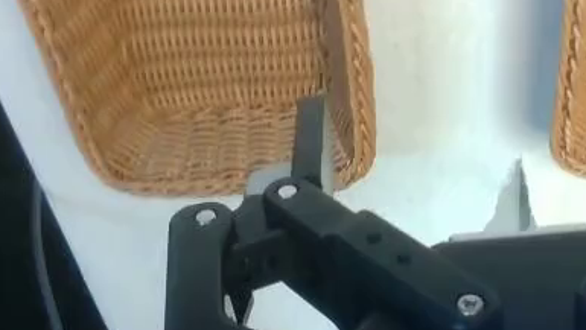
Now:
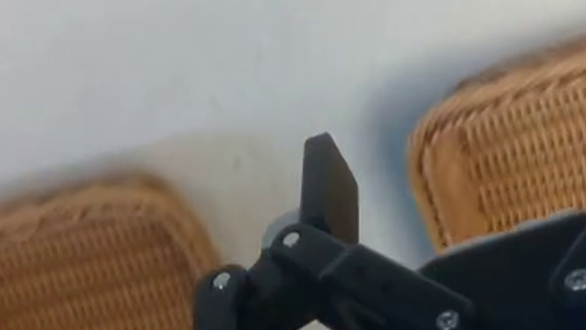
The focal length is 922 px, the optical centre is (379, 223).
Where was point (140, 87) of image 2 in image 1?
out of view
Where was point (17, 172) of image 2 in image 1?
out of view
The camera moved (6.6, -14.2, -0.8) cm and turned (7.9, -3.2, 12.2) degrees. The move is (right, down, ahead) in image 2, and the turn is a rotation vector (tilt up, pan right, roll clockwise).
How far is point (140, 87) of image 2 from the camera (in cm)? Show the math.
In image 1: out of view, so can't triangulate
Depth ≈ 50.2 cm
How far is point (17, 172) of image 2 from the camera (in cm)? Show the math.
In image 1: out of view, so can't triangulate
Depth ≈ 52.7 cm
